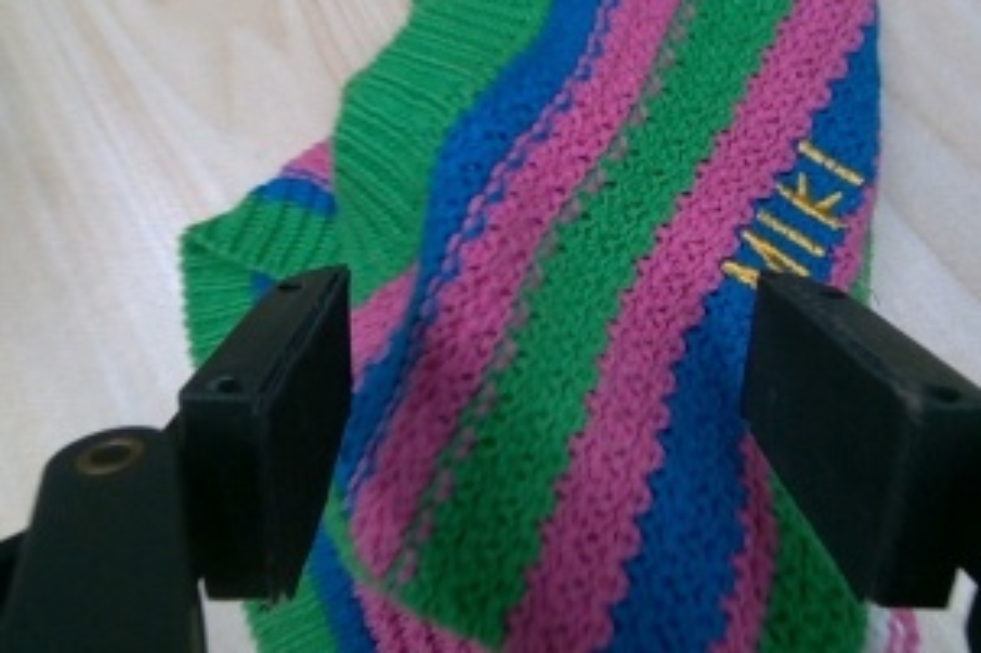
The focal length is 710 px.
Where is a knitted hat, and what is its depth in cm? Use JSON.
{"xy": [599, 151], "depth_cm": 11.8}
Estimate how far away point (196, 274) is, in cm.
15.7
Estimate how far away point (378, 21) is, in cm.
17.1
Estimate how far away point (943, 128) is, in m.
0.148
